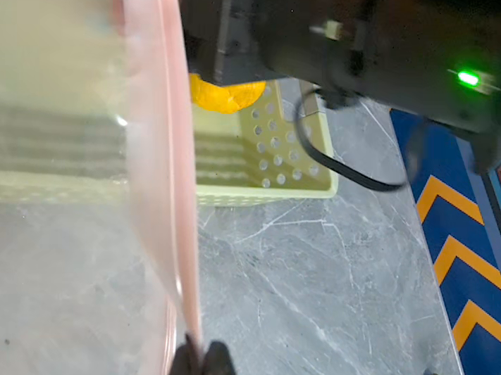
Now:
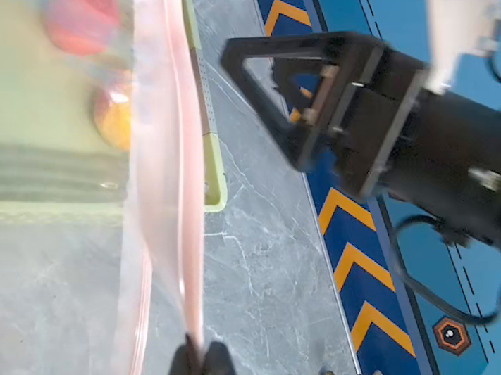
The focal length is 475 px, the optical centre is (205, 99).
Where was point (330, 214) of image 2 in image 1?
[429, 204]
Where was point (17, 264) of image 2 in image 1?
[123, 244]
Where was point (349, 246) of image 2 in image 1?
[451, 239]
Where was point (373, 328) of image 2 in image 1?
[477, 330]
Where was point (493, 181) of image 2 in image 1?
moved
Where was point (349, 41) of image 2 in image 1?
moved
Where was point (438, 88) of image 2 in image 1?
moved
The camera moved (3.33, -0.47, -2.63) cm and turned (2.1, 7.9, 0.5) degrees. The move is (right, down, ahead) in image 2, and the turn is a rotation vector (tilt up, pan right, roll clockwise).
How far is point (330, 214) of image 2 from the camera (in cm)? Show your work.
Same point in image 1: (429, 204)
Lens distortion: small, but non-square pixels can throw off triangulation
Estimated depth ≈ 76.9 cm
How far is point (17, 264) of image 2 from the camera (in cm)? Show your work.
Same point in image 1: (123, 244)
Lens distortion: small, but non-square pixels can throw off triangulation
Estimated depth ≈ 33.0 cm
